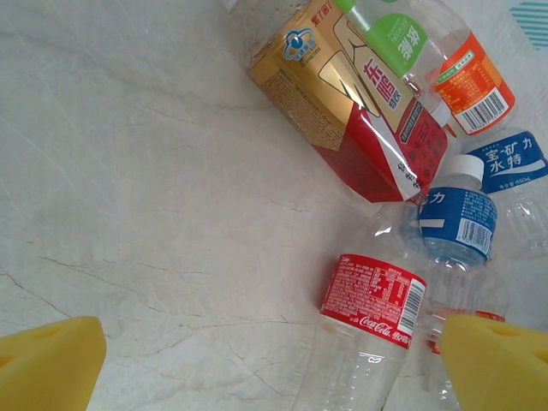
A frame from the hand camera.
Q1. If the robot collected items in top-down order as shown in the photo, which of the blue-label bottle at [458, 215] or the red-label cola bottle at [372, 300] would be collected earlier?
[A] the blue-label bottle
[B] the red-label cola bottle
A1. A

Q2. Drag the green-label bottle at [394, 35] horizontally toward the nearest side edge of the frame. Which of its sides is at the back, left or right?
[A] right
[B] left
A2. B

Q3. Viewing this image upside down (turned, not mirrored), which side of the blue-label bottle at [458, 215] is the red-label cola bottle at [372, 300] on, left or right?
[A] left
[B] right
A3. B

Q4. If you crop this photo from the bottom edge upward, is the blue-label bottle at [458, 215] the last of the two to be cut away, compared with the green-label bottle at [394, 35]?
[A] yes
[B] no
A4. B

